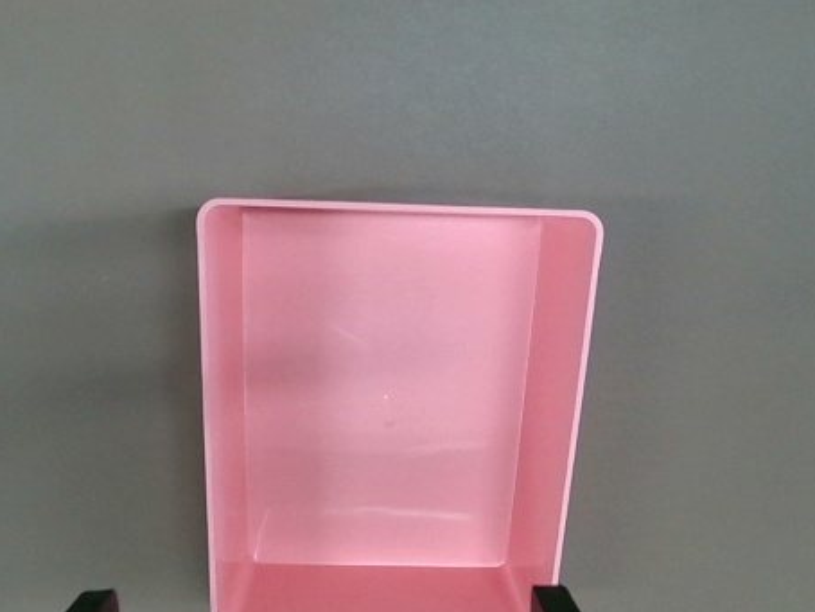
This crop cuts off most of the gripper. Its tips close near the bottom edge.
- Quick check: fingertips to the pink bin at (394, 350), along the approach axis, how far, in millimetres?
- Around 373 mm
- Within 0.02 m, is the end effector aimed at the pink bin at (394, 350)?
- No
